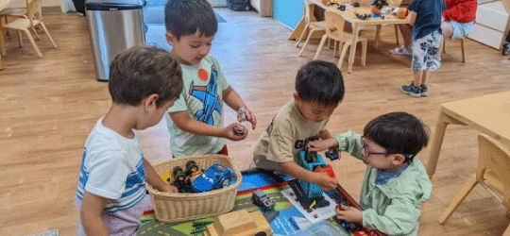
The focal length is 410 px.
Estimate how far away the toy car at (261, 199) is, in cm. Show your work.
Endpoints: (252, 193), (274, 210)
True size: about 8.6 cm
Apparent size = sqrt((274 - 252)^2 + (210 - 193)^2) = 28 px
Depth = focal length * true size / apparent size = 410 * 8.6 / 28 = 125.9 cm
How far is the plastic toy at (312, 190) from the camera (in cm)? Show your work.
Endpoints: (317, 139), (299, 201)
True size: about 20.8 cm
Apparent size = sqrt((317 - 299)^2 + (201 - 139)^2) = 65 px
Depth = focal length * true size / apparent size = 410 * 20.8 / 65 = 131.2 cm
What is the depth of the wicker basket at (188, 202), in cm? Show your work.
Endpoints: (149, 193), (242, 179)
True size: about 27.1 cm
Apparent size = sqrt((242 - 149)^2 + (193 - 179)^2) = 94 px
Depth = focal length * true size / apparent size = 410 * 27.1 / 94 = 118.2 cm
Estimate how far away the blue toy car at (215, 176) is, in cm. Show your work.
Endpoints: (190, 187), (233, 171)
True size: about 14.1 cm
Apparent size = sqrt((233 - 190)^2 + (187 - 171)^2) = 46 px
Depth = focal length * true size / apparent size = 410 * 14.1 / 46 = 125.7 cm
